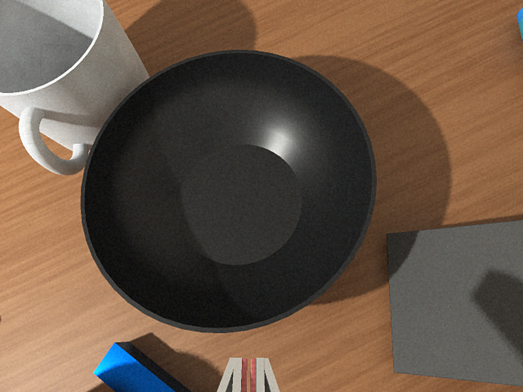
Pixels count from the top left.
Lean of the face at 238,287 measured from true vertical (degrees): 51 degrees
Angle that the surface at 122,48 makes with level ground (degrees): 89 degrees
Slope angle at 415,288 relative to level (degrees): 31 degrees
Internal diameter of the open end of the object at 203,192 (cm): 16.0 cm
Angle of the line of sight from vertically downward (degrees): 20 degrees
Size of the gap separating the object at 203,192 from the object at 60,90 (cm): 0.9 cm
